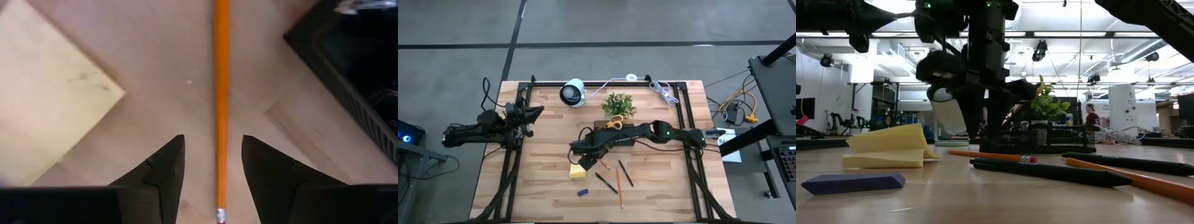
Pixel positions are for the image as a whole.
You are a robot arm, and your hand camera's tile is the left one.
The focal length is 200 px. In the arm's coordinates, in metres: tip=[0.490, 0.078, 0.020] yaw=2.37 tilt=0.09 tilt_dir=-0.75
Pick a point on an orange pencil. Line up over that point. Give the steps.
Orange pencil: at (221, 106)
Going straight down, the gripper lands at: (217, 125)
Error right in the image ≈ 0.002 m
Error up in the image ≈ 0.013 m
Image right, in the arm's axes = (cos(yaw), sin(yaw)) = (cos(2.37), sin(2.37)) = (-0.717, 0.697)
Image up, in the arm's axes = (-sin(yaw), cos(yaw)) = (-0.697, -0.717)
Move = error right × image right + error up × image up = 0.002 × (-0.717, 0.697) + 0.013 × (-0.697, -0.717) = (-0.010, -0.008) m
New position = tip + move = (0.490, 0.078) + (-0.010, -0.008) = (0.480, 0.070) m
Distance to move = √((-0.010)² + (-0.008)²) = 0.013 m
Already lined up (within 0.02 m)? 0.013 < 0.02, so yes
